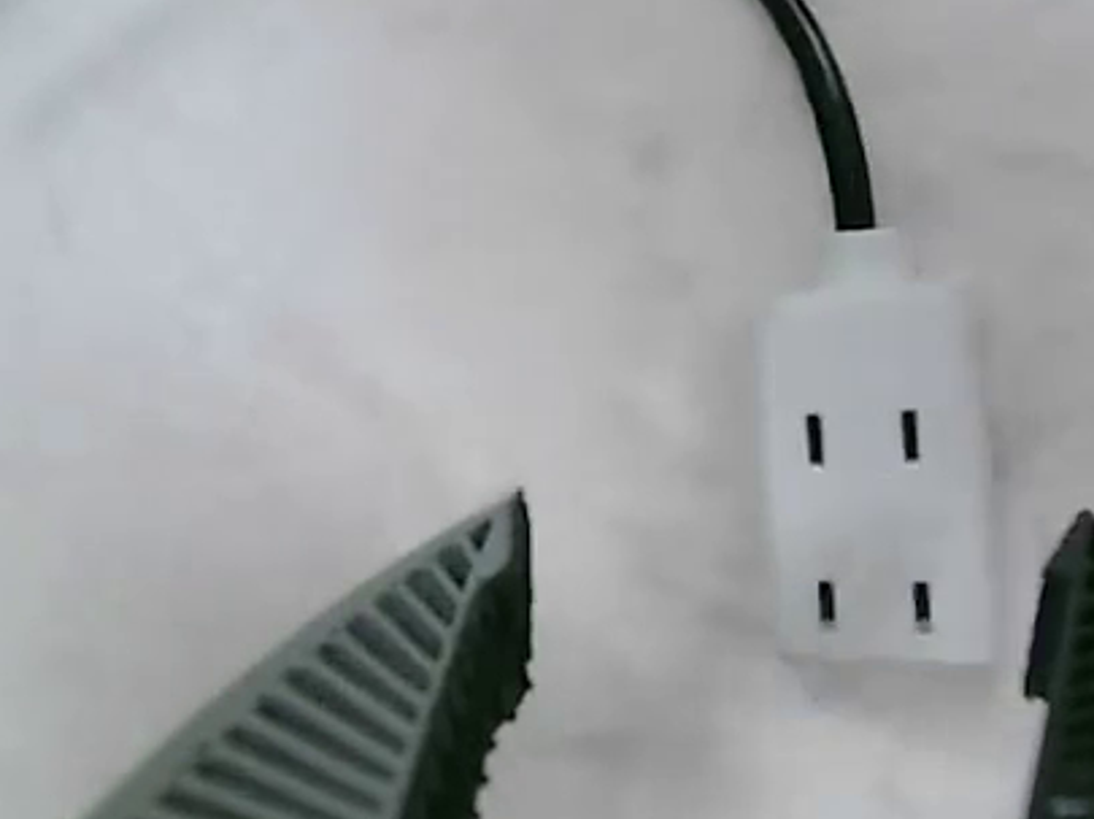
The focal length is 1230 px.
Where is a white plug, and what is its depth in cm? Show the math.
Position in the image: (868, 387)
Opposite edges: (864, 231), (884, 657)
Size in pixels = √((884 − 864)² + (657 − 231)²) = 426 px
Physical size ≈ 5.6 cm
Depth = focal length × physical size / size in pixels = 1230 × 5.6 / 426 = 16.2 cm
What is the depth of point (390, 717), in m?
0.098
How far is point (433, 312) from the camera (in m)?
0.166
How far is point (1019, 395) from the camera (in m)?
0.156
